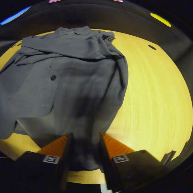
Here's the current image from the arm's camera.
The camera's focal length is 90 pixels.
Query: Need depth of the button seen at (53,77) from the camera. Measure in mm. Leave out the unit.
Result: 181
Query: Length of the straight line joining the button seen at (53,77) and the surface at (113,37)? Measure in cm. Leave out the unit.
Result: 23.6
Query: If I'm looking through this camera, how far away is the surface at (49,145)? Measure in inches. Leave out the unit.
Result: 3.2
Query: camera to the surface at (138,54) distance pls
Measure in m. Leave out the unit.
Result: 0.275
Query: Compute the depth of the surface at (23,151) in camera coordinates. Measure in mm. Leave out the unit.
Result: 106
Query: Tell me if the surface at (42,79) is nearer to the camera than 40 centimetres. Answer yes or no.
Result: Yes.
